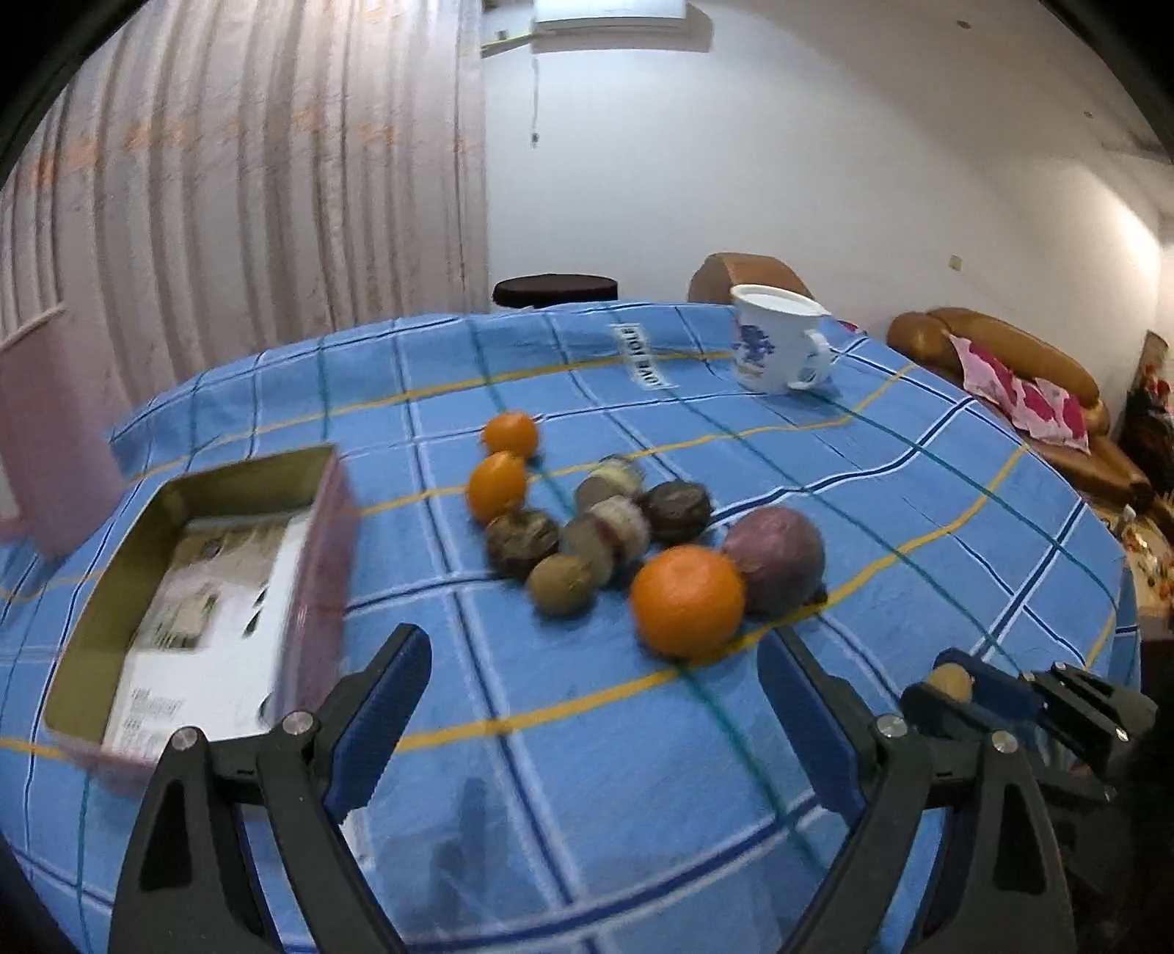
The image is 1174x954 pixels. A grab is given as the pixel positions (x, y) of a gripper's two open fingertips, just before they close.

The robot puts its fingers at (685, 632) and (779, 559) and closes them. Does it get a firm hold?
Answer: No

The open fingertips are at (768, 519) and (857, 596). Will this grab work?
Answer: No

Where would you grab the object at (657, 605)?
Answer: [[685, 535], [783, 655]]

